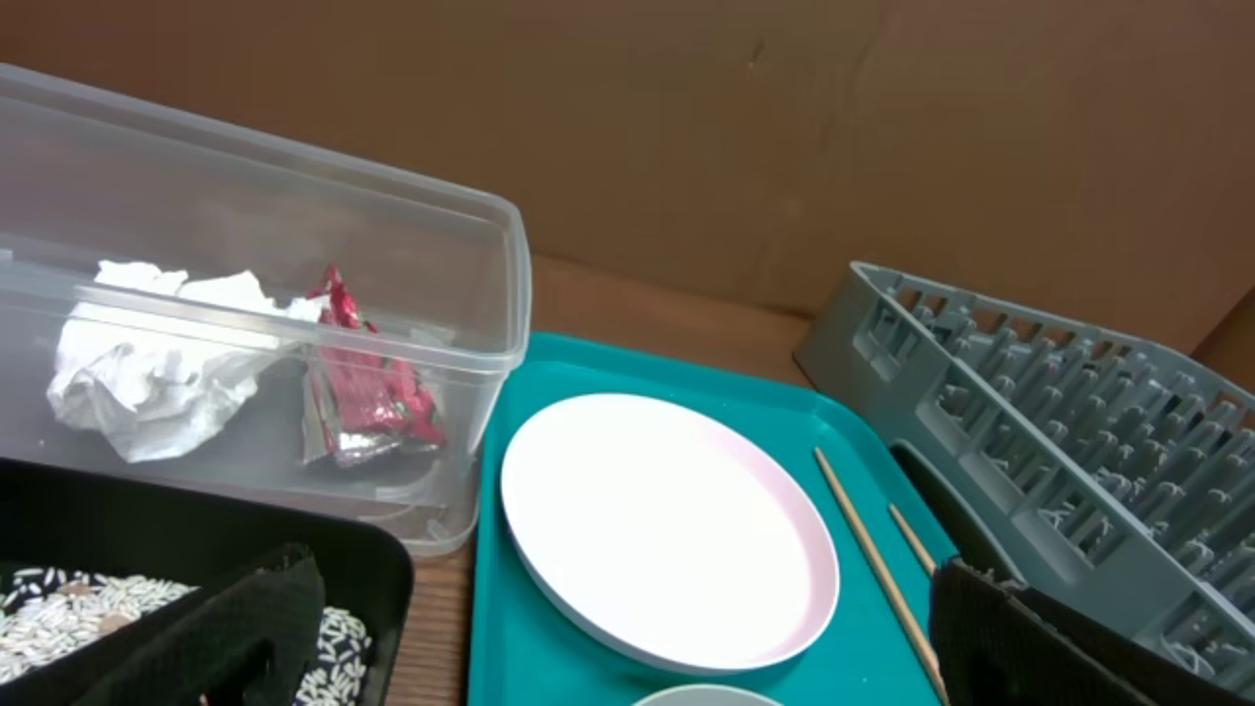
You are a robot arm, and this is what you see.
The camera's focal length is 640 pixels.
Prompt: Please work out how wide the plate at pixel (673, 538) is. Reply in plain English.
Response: In reality, the plate at pixel (673, 538) is 7.1 inches wide.

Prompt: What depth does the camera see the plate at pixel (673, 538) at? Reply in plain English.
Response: In this image, the depth of the plate at pixel (673, 538) is roughly 13.6 inches.

